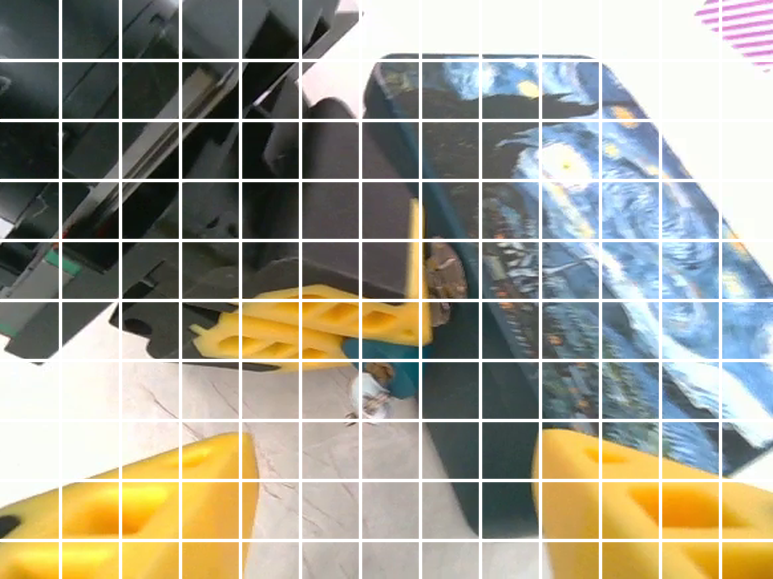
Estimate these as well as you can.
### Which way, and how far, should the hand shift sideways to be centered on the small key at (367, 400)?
Approximately 0.7 centimeters to the left.

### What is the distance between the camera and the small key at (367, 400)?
Around 15.0 centimeters.

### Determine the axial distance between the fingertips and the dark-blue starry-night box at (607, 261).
Close to 9.1 centimeters.

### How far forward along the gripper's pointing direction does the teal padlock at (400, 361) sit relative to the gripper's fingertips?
About 5.1 centimeters along the axis.

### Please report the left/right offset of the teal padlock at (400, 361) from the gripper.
0.2 centimeters to the right or so.

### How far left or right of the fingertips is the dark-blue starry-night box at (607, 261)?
Best guess: 7.3 centimeters to the right.

